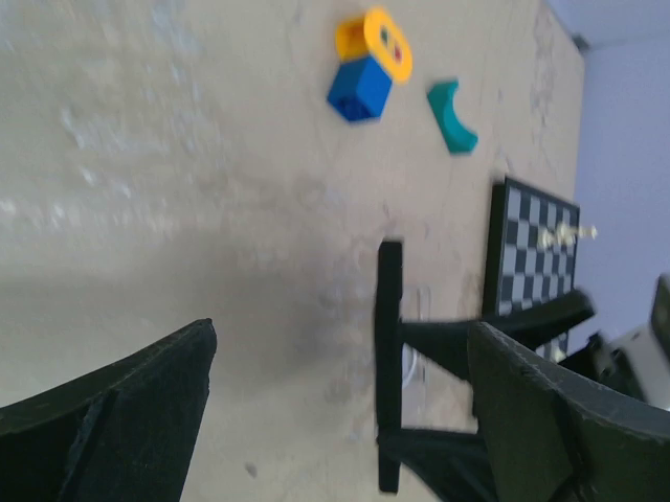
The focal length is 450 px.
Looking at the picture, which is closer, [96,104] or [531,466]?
[531,466]

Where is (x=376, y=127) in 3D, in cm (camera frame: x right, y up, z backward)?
(3.7, 10.8, -39.3)

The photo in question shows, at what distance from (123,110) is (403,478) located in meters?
0.421

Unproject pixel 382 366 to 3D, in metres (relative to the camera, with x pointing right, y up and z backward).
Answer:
(0.023, -0.055, -0.214)

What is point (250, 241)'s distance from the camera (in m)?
0.309

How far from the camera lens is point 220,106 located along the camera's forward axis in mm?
287

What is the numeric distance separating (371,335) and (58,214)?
263mm

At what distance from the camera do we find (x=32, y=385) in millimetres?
226

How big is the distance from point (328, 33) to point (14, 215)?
245 mm

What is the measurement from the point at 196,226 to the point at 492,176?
0.405 metres

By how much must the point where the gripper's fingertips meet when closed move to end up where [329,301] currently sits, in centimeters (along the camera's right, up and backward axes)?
(-0.6, -1.6, -21.9)

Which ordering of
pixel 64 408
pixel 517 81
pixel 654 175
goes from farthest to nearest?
1. pixel 654 175
2. pixel 517 81
3. pixel 64 408

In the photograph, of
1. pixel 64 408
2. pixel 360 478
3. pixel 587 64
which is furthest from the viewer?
pixel 587 64

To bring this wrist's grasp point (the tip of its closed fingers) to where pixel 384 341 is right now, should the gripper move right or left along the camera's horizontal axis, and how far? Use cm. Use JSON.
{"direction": "right", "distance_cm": 2.1}

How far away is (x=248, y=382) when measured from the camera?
31.6 cm

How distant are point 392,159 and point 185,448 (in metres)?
0.333

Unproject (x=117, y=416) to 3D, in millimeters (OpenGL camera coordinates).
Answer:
(-42, -33, -90)

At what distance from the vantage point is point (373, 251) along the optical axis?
40.2 centimetres

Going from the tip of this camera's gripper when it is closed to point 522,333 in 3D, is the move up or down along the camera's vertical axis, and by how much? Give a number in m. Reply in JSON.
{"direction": "down", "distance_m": 0.025}

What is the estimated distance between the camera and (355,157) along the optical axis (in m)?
0.378

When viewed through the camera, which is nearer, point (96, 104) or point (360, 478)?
point (96, 104)

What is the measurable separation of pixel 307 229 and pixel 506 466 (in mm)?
256

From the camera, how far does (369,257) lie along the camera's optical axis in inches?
15.67

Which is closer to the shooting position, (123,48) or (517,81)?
(123,48)

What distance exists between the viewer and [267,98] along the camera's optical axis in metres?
0.311

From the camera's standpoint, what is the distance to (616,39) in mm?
768

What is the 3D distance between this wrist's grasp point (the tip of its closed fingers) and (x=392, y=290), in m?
0.073
